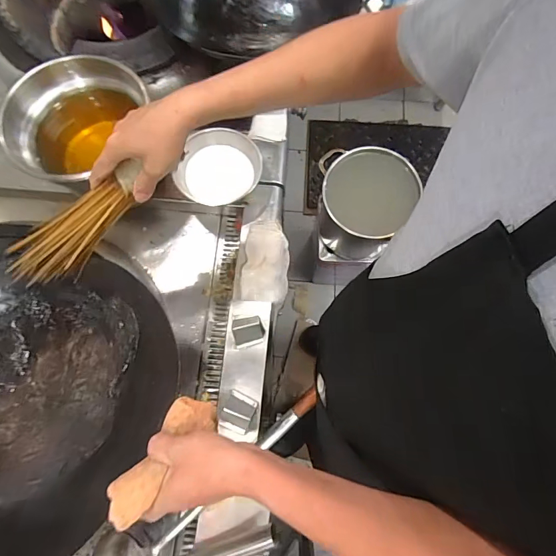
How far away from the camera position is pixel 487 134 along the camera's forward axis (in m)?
0.258

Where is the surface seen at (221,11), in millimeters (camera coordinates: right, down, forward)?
(-125, -605, 822)

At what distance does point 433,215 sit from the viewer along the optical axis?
0.295m

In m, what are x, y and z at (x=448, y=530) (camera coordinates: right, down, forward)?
(0.141, 0.204, 0.325)

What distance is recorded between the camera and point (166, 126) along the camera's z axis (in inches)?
15.91

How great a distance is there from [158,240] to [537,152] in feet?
2.414

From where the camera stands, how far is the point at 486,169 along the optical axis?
25.1cm

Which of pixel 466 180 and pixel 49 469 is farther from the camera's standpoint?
pixel 49 469

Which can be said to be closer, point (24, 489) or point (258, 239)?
point (24, 489)

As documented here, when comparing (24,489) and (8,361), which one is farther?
(8,361)

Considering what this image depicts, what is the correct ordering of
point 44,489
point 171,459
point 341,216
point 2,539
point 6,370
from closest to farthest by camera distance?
point 171,459 < point 2,539 < point 44,489 < point 6,370 < point 341,216

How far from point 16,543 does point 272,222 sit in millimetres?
598

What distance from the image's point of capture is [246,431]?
2.262 feet

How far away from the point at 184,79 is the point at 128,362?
638 millimetres

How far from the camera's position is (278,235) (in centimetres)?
78.5

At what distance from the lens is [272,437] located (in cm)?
65.2

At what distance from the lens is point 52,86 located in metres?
0.641

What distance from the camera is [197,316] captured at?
80.0 centimetres

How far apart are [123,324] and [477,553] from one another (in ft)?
1.738

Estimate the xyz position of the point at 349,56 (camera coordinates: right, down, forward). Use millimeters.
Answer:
(78, -239, 387)

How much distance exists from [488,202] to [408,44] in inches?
7.89

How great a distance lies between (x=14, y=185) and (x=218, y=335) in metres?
0.533

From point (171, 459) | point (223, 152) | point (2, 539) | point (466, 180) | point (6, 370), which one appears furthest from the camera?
point (223, 152)
